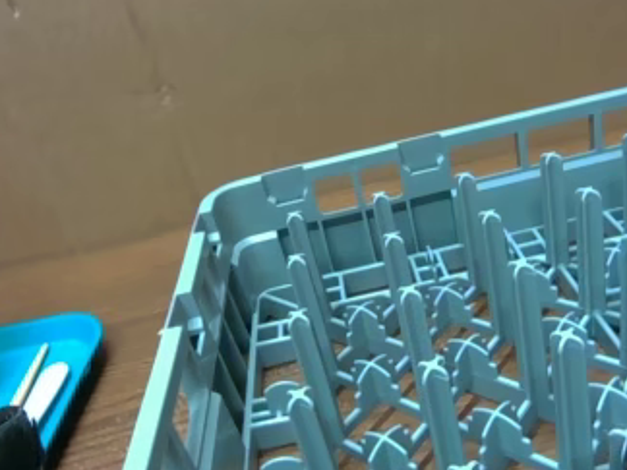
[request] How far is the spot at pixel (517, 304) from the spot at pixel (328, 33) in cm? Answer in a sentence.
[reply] Taking depth into account, the spot at pixel (517, 304) and the spot at pixel (328, 33) are 35cm apart.
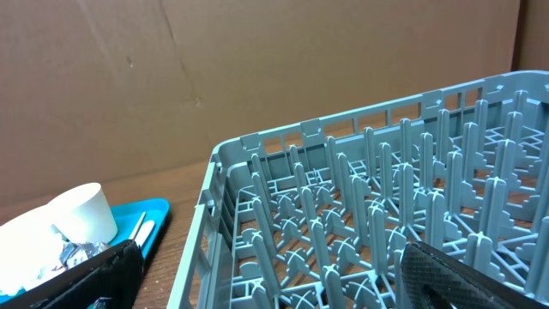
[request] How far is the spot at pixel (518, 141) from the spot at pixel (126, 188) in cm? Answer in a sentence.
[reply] Taking depth into account, the spot at pixel (518, 141) and the spot at pixel (126, 188) are 68cm apart.
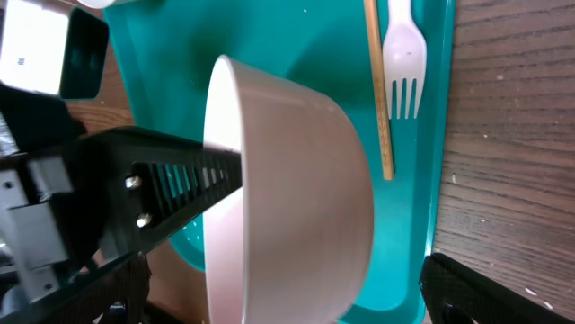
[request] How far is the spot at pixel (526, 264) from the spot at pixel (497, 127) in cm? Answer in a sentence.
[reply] Taking depth into account, the spot at pixel (526, 264) and the spot at pixel (497, 127) are 10cm apart.
